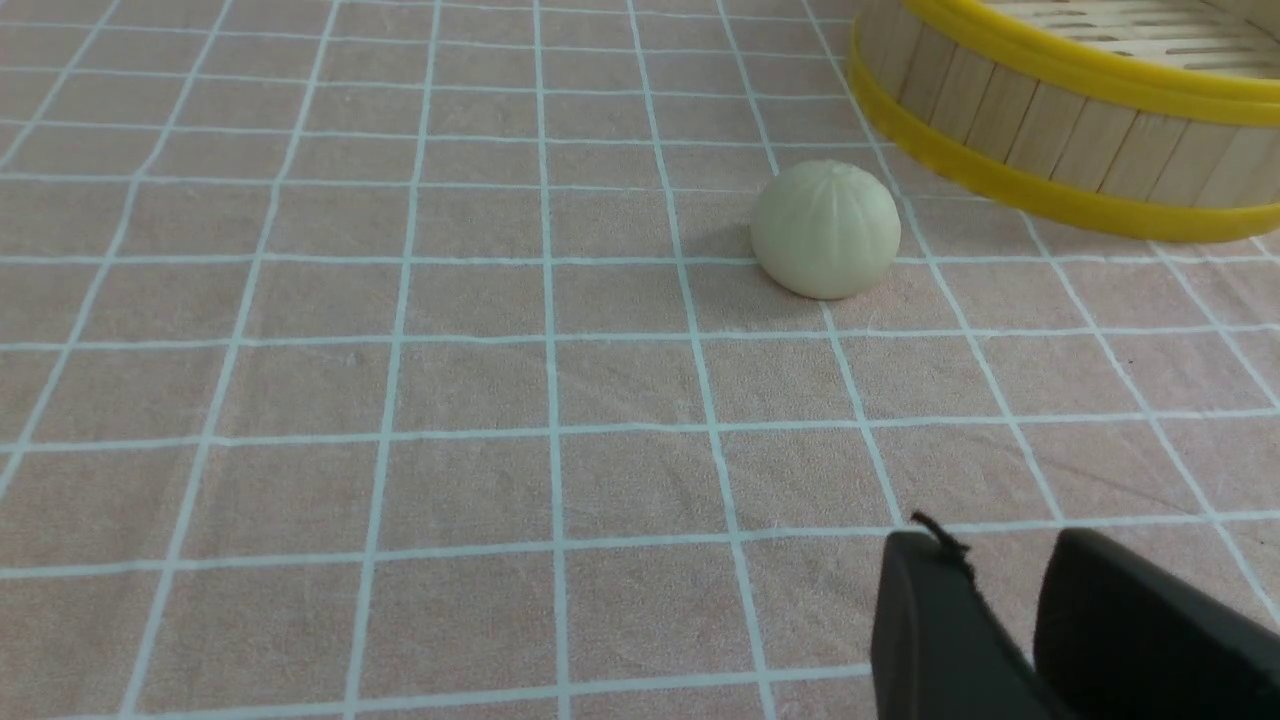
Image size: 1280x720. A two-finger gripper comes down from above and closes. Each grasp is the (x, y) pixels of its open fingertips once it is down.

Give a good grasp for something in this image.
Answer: [[719, 225], [920, 277]]

